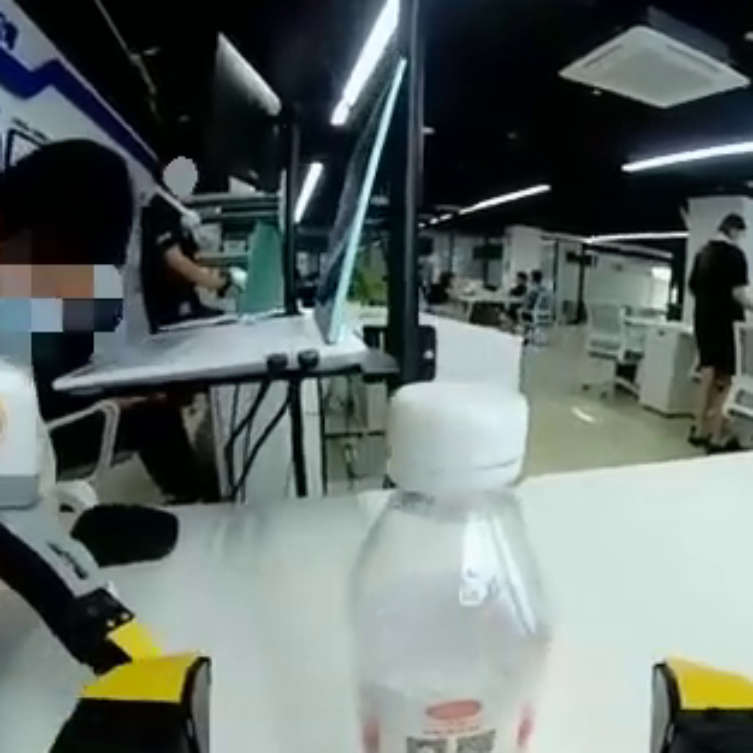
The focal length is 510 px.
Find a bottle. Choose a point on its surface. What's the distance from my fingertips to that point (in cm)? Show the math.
Where the fingertips would meet: at (465, 653), depth ≈ 12.8 cm
Bottle: at (451, 617), depth ≈ 12.0 cm
Forward = object depth − fingertip depth = 12.0 − 12.8 = -0.8 cm
Right of the fingertips ≈ -0.4 cm
Down from the fingertips ≈ -1.3 cm
Straight-line distance = √(forward² + right² + down²) = √((-0.8)² + (-0.4)² + (-1.3)²) = 1.6 cm
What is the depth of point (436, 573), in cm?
12.2
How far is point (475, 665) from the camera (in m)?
0.118
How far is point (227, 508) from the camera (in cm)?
44.7
